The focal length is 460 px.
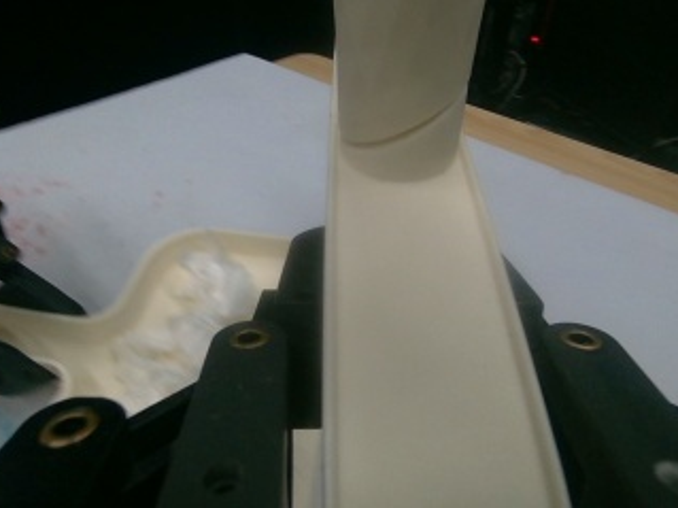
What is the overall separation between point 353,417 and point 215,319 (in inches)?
7.16

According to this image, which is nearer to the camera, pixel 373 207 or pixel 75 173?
pixel 373 207

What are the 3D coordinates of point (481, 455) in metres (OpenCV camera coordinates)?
(0.019, 0.027, 0.060)

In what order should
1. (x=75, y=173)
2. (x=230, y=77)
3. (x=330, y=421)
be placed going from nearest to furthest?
(x=330, y=421) < (x=75, y=173) < (x=230, y=77)

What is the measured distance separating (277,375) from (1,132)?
1.508 ft

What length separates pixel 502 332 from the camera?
0.240ft

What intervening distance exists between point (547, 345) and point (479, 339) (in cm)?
1.0

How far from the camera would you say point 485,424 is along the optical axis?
0.207 ft

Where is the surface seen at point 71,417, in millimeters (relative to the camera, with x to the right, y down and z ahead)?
(-35, 22, 62)

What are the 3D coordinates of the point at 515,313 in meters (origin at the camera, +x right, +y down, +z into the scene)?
(0.029, 0.010, 0.076)

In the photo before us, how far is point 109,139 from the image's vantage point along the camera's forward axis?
1.291 feet

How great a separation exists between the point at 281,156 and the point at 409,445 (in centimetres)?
33.2

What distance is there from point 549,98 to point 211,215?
182.1 centimetres

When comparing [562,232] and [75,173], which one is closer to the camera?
[562,232]

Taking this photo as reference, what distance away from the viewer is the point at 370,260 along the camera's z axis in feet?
0.28

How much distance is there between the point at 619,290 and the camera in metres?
0.26

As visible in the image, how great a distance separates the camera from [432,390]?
0.07 metres

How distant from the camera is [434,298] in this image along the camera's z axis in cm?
7.9

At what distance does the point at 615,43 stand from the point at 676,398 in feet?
5.47

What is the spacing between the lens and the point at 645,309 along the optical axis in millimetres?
247

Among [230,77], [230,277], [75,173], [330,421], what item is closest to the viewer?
[330,421]

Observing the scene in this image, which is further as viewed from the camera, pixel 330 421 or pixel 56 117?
pixel 56 117

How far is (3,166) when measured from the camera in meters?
0.36
